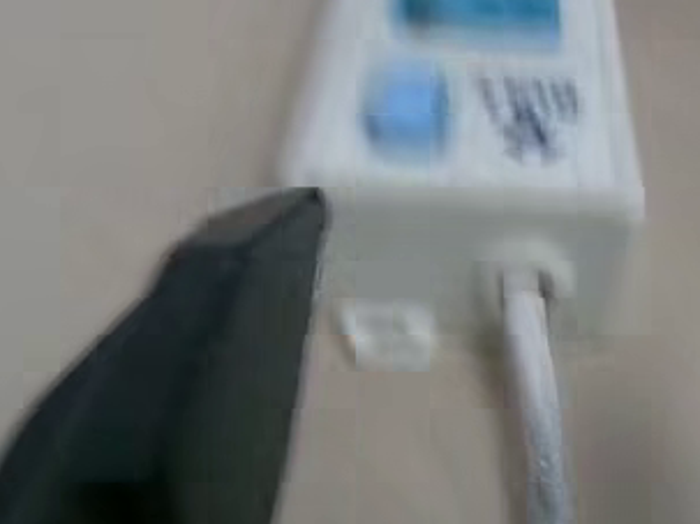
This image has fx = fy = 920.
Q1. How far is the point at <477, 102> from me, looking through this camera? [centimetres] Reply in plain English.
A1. I'd estimate 15.5 cm.

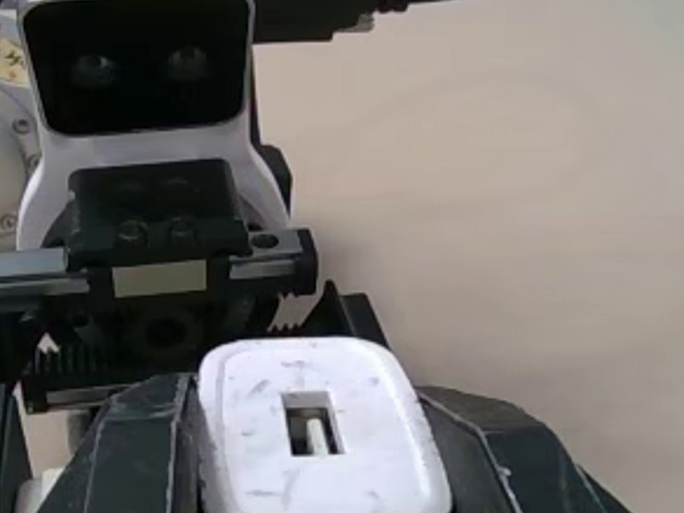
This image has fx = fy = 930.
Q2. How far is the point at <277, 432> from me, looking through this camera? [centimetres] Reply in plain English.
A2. I'd estimate 8.6 cm.

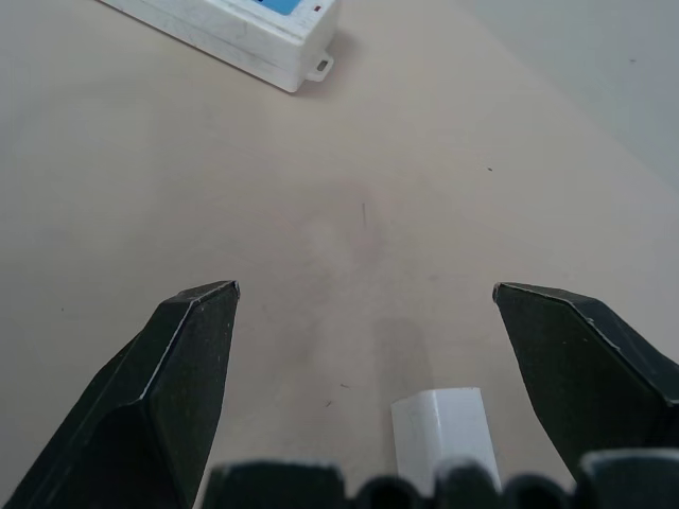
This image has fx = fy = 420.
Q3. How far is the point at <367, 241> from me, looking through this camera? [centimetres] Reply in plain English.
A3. I'd estimate 19.1 cm.

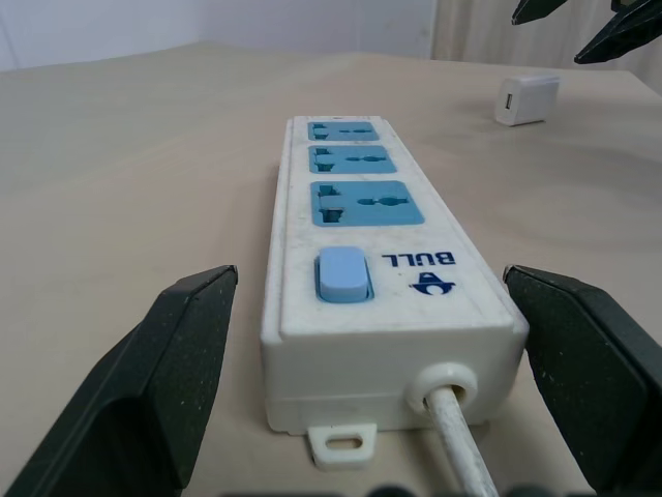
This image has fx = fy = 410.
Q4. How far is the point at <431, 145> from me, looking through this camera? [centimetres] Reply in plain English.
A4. I'd estimate 28.0 cm.

